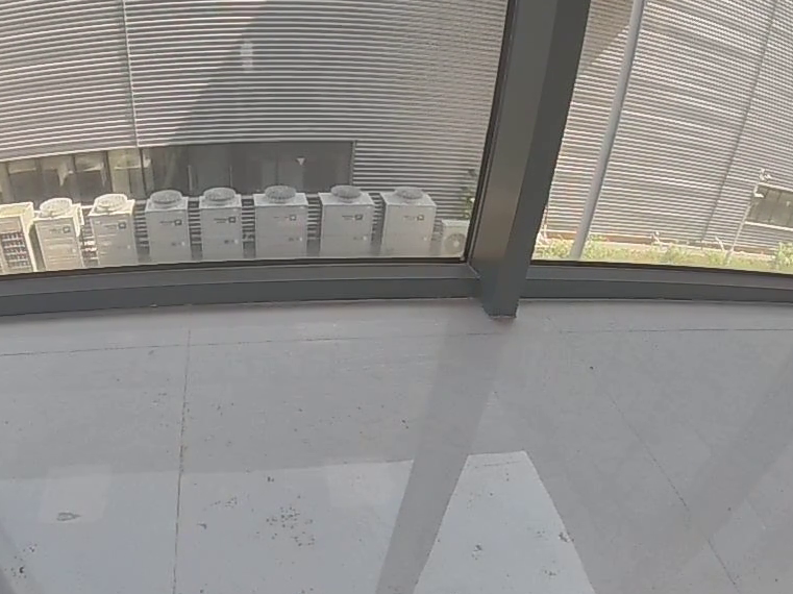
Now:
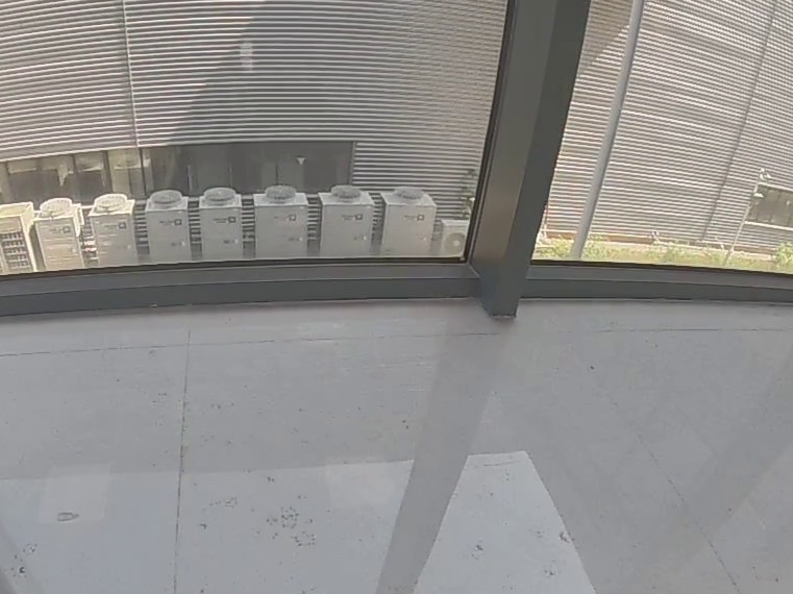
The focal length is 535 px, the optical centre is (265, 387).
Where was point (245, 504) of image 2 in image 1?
[245, 504]
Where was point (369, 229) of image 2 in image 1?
[369, 230]
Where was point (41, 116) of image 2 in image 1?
[41, 116]
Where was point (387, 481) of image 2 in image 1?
[386, 482]
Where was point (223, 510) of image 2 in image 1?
[223, 510]
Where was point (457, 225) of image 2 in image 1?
[457, 225]
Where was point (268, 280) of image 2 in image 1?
[267, 281]
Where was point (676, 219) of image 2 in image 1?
[675, 219]
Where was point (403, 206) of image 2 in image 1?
[403, 207]
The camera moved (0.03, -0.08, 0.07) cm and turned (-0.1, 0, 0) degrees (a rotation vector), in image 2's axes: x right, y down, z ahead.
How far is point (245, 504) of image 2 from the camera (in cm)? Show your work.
In image 1: (245, 504)
Lens distortion: small
Corrected for the turn = (245, 504) rotated by (0.1, 0, 0) degrees = (245, 503)
Disparity in y = 503 - 504 = -1 px, too small to triangulate
Estimated depth: about 73.0 cm
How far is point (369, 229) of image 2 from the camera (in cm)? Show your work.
In image 1: (369, 230)
Lens distortion: small
Corrected for the turn = (369, 230) rotated by (0.1, 0, 0) degrees = (369, 229)
Disparity in x = 369 - 369 = 0 px, too small to triangulate
Estimated depth: about 106.9 cm
